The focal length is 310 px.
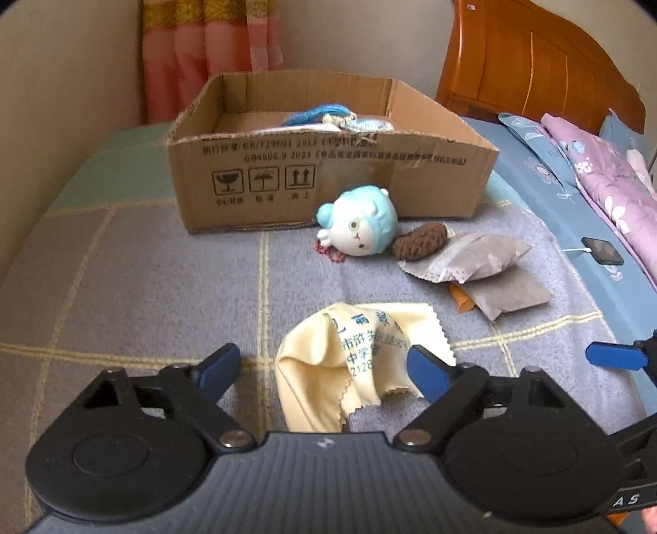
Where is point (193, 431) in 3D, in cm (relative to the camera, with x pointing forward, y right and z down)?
(6.4, -3.3, 3.8)

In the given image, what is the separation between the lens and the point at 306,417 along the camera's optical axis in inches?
4.65

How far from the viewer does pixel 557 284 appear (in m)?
0.21

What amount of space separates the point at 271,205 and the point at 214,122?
0.606 ft

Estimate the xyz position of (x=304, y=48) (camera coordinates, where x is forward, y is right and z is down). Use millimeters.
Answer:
(820, -68, -766)

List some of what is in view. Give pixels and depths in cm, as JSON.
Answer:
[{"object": "pale yellow cloth", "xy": [348, 361], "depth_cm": 12.4}, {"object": "blue-and-white plush toy", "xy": [362, 223], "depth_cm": 18.6}, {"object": "cardboard box", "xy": [328, 177], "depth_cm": 20.2}]

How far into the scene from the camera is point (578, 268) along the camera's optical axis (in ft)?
1.58

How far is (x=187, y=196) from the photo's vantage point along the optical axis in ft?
0.62

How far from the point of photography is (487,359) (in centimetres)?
16.8

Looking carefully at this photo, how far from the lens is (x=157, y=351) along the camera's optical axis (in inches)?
5.96

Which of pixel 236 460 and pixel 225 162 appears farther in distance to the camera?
pixel 225 162

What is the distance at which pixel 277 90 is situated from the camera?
1.152 ft

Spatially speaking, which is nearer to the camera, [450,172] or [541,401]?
[541,401]

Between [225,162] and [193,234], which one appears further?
[193,234]

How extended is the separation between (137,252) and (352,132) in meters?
0.17

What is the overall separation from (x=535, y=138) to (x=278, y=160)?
1010 mm

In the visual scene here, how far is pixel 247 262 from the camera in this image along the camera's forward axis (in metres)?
0.20

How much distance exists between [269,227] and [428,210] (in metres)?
0.13
